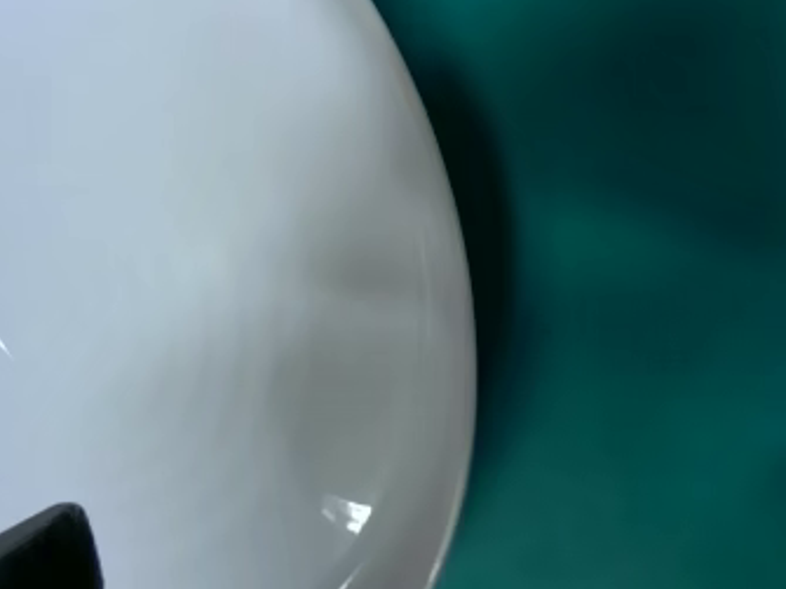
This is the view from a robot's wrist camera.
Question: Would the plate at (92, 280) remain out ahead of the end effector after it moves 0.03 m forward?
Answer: Yes.

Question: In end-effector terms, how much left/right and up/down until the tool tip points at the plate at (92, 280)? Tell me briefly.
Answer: Jog 0.07 m left and 0.01 m up.

